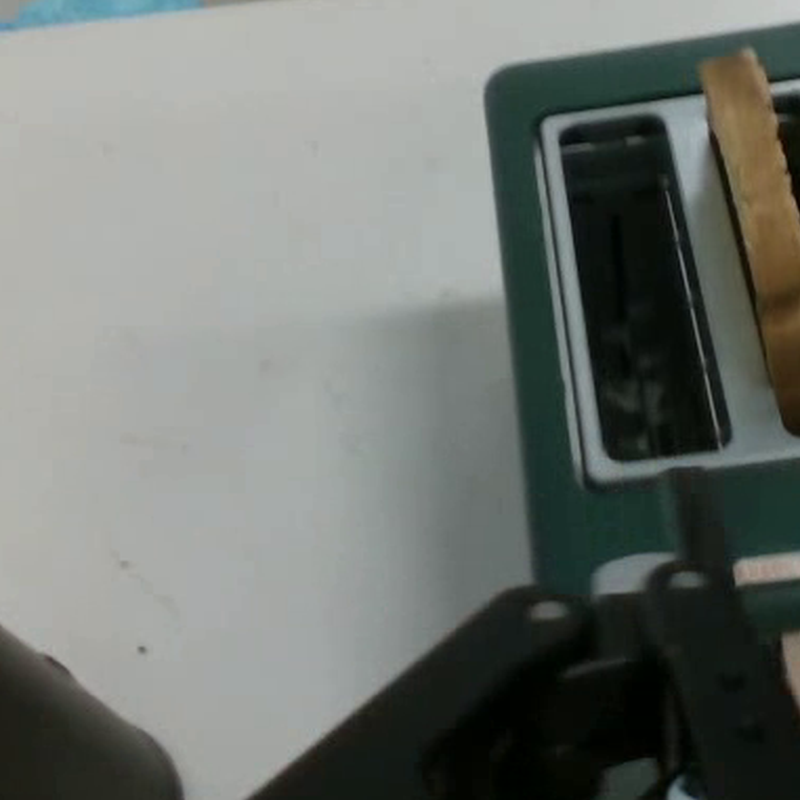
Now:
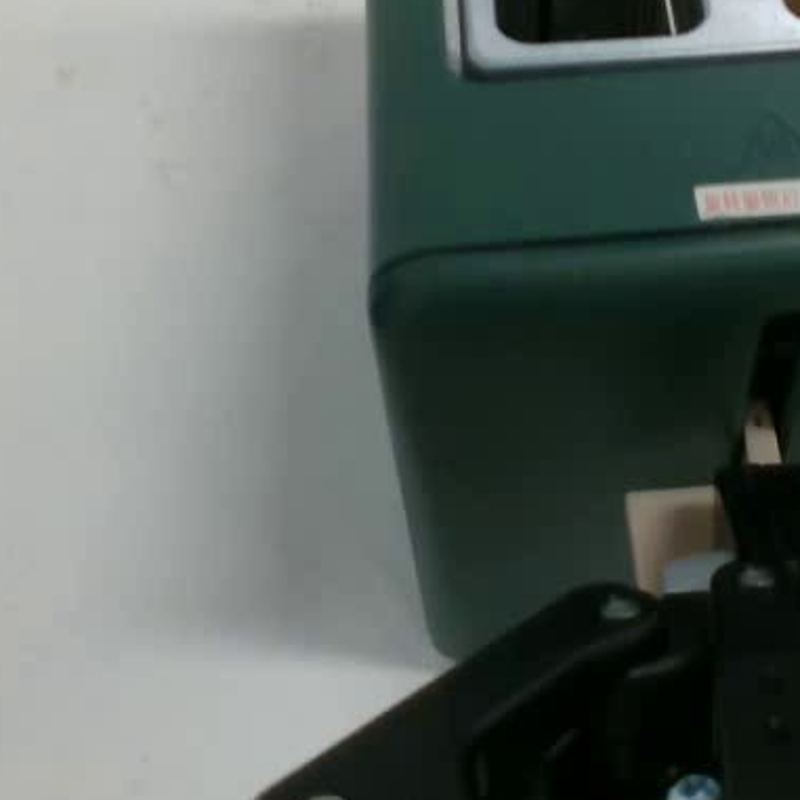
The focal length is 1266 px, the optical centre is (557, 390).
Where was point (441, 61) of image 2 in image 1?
[571, 475]
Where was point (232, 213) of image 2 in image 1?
[397, 471]
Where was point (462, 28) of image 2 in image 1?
[582, 451]
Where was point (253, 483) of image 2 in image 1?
hidden
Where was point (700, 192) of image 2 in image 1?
[735, 565]
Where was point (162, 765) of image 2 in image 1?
out of view
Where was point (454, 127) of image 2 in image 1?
[583, 524]
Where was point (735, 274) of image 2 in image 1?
[760, 617]
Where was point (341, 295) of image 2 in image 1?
[483, 533]
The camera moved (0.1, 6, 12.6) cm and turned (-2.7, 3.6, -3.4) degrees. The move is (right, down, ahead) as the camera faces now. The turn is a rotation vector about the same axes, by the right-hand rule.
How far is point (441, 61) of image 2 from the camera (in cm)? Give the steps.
In image 1: (571, 475)
Lens distortion: small
With the camera's turn undone = (571, 475) rotated by (2.7, -3.6, 3.4) degrees = (488, 414)
Shift in y = 414 - 61 = 353 px
Pixels from centre = 414 - 390 = 24 px
Depth = (focal length · move down - pixels from centre · move ahead) / shift = (1266 · 6 - 24 · 12.6) / 353 = (7596 - 302.4) / 353 = 7293.6 / 353 = 20.7 cm
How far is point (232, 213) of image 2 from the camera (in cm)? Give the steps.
In image 1: (397, 471)
Lens distortion: small
With the camera's turn undone = (397, 471) rotated by (2.7, -3.6, 3.4) degrees = (313, 400)
Shift in y = 400 - 213 = 187 px
Pixels from centre = 400 - 390 = 10 px
Depth = (focal length · move down - pixels from centre · move ahead) / shift = (1266 · 6 - 10 · 12.6) / 187 = (7596 - 126) / 187 = 7470 / 187 = 39.9 cm
